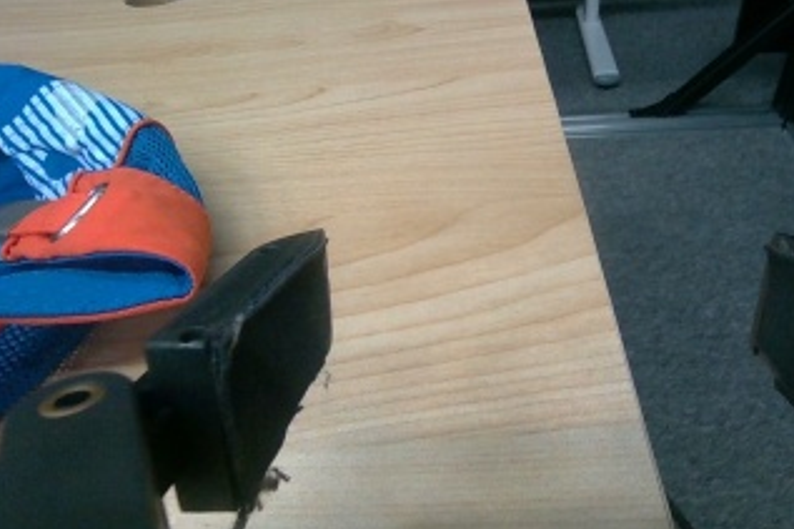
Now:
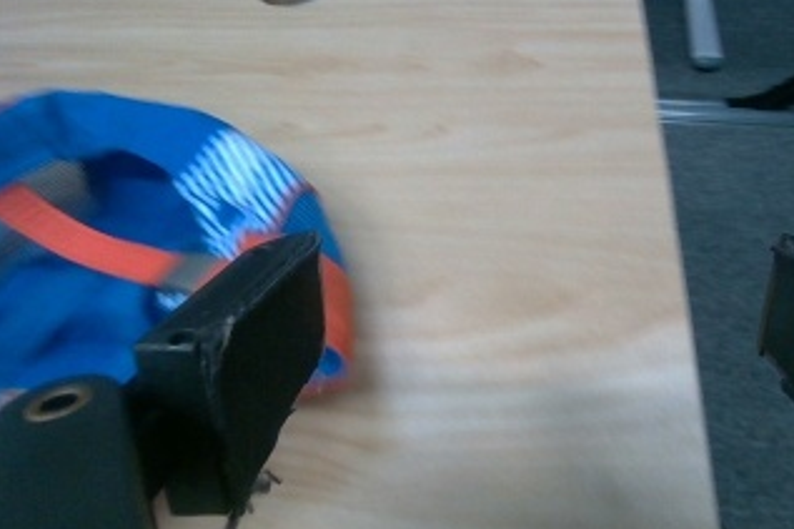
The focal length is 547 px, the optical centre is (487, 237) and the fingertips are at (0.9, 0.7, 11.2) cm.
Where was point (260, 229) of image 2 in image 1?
[95, 170]
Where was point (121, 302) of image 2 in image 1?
out of view
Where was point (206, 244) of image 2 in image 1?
[30, 196]
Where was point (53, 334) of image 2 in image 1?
out of view
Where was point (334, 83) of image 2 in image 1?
[204, 64]
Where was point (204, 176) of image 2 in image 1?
[30, 127]
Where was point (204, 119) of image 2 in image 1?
[31, 74]
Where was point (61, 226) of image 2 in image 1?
out of view
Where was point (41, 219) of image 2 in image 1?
out of view
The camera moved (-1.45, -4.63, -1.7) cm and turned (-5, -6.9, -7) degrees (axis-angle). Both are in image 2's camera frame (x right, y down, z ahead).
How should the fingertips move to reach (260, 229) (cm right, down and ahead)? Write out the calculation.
Same point in image 1: (95, 170)
Lens distortion: small
With the camera's turn undone = (95, 170) rotated by (5, 6.9, 7) degrees = (194, 87)
Parallax in y = 87 - 229 = -142 px
Pixels from centre = 87 - 237 = -150 px
Depth = (focal length * move down - pixels from centre * move ahead) / parallax = (547 * (-4.63) - (-150) * (-1.7)) / (-142) = (-2532.61 - 255) / (-142) = -2787.61 / (-142) = 19.6 cm
Right of the camera = (x - centre x) * depth / focal length = (260 - 487) * 19.6 / 547 = -8.1 cm
Down from the camera = (y - centre y) * depth / focal length = (229 - 237) * 19.6 / 547 = -0.3 cm
From the fingertips = (right, down, depth) - fingertips = (-8.1, -0.3, 19.6) - (0.9, 0.7, 11.2) = (-9.0, -1.0, 8.4) cm
Would closing now pinch that exact spot? no
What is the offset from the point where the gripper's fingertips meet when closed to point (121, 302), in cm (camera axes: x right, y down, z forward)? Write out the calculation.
Same point in image 1: out of view, so can't triangulate
Depth ~ 19.5 cm
Right of the camera ~ -13.2 cm
Down from the camera ~ 2.3 cm
From the fingertips = (right, down, depth) - fingertips = (-13.2, 2.3, 19.5) - (0.9, 0.7, 11.2) = (-14.1, 1.6, 8.3) cm
Would closing now pinch that exact spot? no
